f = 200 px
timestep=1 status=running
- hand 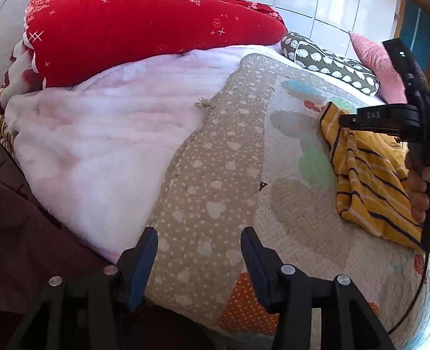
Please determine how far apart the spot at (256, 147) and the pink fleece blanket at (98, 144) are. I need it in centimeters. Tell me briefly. Just about 20.8 centimetres.
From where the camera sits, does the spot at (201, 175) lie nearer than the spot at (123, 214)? nope
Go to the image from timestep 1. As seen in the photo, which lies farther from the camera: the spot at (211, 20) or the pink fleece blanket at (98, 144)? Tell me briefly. The spot at (211, 20), I'd say.
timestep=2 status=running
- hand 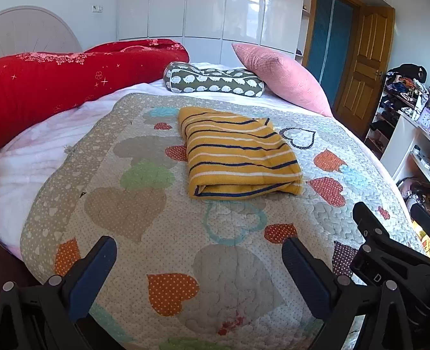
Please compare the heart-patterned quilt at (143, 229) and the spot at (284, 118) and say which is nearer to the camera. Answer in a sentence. That would be the heart-patterned quilt at (143, 229).
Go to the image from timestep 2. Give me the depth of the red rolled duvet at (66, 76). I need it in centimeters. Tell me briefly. 45.2 centimetres, roughly.
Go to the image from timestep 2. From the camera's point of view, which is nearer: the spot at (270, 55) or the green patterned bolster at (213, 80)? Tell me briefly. Closer: the spot at (270, 55)
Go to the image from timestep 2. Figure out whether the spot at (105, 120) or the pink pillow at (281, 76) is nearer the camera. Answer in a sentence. I'd say the spot at (105, 120).
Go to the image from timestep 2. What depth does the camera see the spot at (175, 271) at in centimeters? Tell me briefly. Estimated at 20.8 centimetres.
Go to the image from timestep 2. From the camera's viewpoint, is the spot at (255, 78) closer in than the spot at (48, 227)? nope
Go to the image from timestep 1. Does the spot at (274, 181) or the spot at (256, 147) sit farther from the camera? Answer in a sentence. The spot at (256, 147) is the more distant one.
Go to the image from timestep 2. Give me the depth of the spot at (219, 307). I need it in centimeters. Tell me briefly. Maybe 18.7 centimetres.
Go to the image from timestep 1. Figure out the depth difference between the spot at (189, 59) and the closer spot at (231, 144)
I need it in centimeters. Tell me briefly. Roughly 23.9 centimetres.
